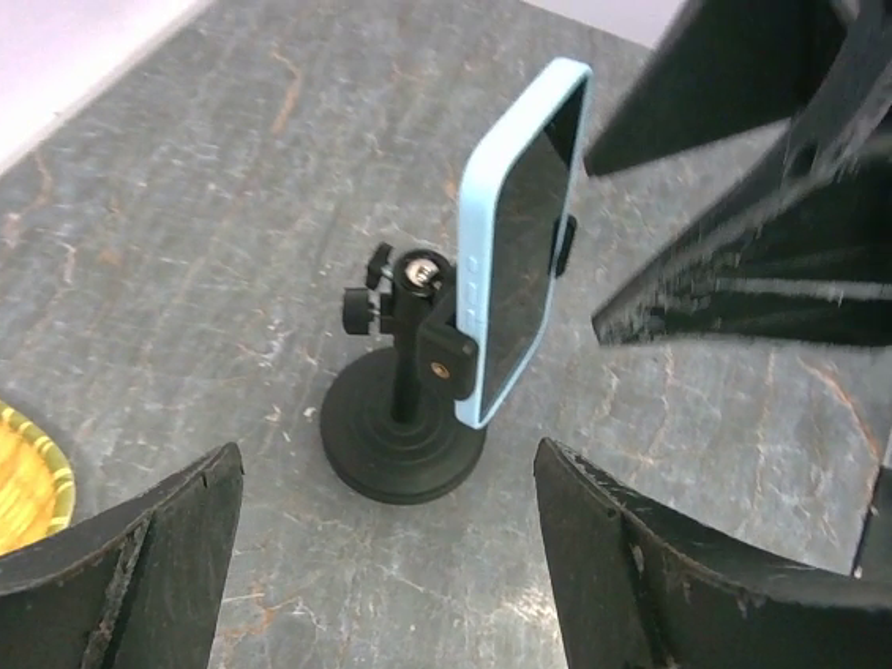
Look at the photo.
The phone at (x=521, y=237) right of the gripper? (Y/N)

Y.

